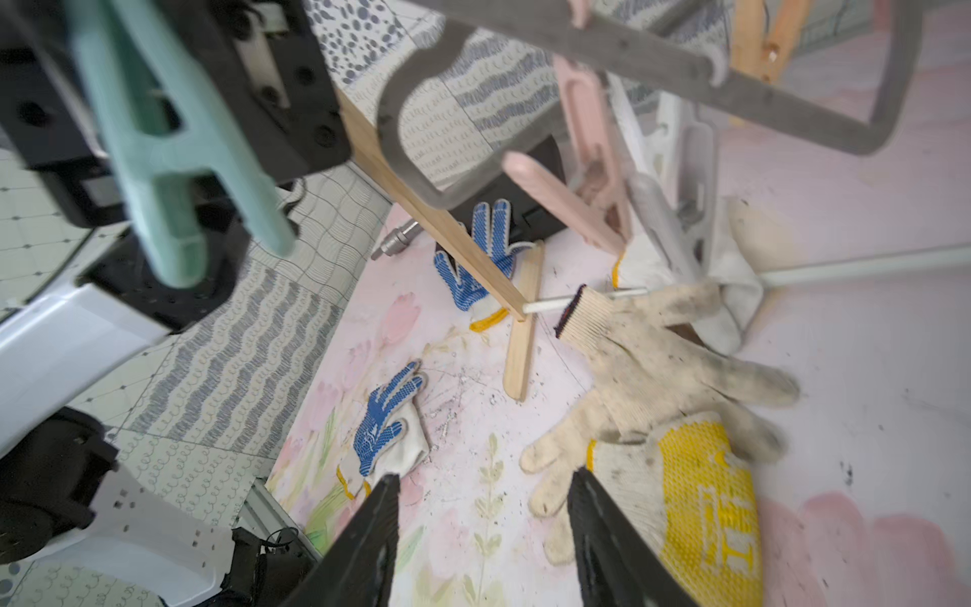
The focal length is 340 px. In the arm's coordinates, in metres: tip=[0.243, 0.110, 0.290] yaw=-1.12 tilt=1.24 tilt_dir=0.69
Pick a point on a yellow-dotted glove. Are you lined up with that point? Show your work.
Yellow-dotted glove: pixel (675, 481)
Going straight down, the gripper lands at: (682, 566)
Offset right in the image ≈ 0.019 m (measured in the arm's xy plane; from this camera angle, the point appears left of the landing spot)
Offset up in the image ≈ 0.048 m
Image right, in the arm's axes = (cos(yaw), sin(yaw)) = (cos(-1.12), sin(-1.12)) = (0.436, -0.900)
Image up, in the arm's axes = (-sin(yaw), cos(yaw)) = (0.900, 0.436)
Move = offset right × image right + offset up × image up = 0.019 × (0.436, -0.900) + 0.048 × (0.900, 0.436) = (0.051, 0.004) m
Target = tip + move = (0.243, 0.110) + (0.051, 0.004) = (0.294, 0.114) m
Length of the move = √(0.051² + 0.004²) = 0.051 m
Lined up (within 0.02 m)? 0.051 ≥ 0.02, so no
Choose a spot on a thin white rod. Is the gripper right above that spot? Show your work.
Thin white rod: pixel (868, 264)
Going straight down, the gripper lands at: (682, 566)
Offset right in the image ≈ 0.207 m
Offset up in the image ≈ 0.178 m
Image right, in the arm's axes = (cos(yaw), sin(yaw)) = (cos(-1.12), sin(-1.12)) = (0.436, -0.900)
Image up, in the arm's axes = (-sin(yaw), cos(yaw)) = (0.900, 0.436)
Move = offset right × image right + offset up × image up = 0.207 × (0.436, -0.900) + 0.178 × (0.900, 0.436) = (0.250, -0.109) m
Target = tip + move = (0.243, 0.110) + (0.250, -0.109) = (0.493, 0.001) m
Length of the move = √(0.250² + (-0.109)²) = 0.273 m
Lined up (within 0.02 m)? 0.273 ≥ 0.02, so no
